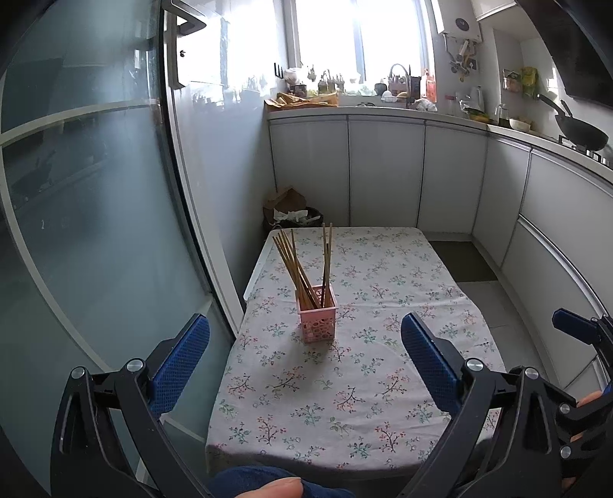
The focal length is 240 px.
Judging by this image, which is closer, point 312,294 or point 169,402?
point 169,402

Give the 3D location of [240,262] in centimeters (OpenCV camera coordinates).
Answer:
(-24.9, 4.1, 86.0)

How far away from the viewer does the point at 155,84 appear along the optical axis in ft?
0.74

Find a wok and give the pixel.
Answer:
(582,132)

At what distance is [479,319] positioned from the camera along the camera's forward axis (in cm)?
46.2

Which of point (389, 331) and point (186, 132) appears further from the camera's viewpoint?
point (389, 331)

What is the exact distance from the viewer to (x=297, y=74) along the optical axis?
1331mm

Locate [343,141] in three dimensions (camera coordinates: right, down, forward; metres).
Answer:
(0.181, -0.552, 1.091)

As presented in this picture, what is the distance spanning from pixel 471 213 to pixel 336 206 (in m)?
0.85

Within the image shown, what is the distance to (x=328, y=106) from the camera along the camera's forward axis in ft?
3.29

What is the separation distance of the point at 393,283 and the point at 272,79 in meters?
1.26

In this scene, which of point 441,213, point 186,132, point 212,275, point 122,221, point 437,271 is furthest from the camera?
point 441,213

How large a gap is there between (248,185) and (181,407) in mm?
813

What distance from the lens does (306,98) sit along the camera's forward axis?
1444mm

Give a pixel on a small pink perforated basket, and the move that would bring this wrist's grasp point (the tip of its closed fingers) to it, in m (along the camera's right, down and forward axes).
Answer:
[317,318], offset (0.020, 0.096, 0.317)

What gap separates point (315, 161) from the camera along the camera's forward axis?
116.9 cm

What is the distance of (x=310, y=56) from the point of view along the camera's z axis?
1.35 metres

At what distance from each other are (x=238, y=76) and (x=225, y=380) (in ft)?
3.24

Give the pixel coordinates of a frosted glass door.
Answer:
(96, 192)

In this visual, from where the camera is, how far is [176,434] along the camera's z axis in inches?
9.61

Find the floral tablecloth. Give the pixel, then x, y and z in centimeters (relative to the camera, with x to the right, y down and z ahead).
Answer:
(383,383), at (14.6, 25.1, 38.2)
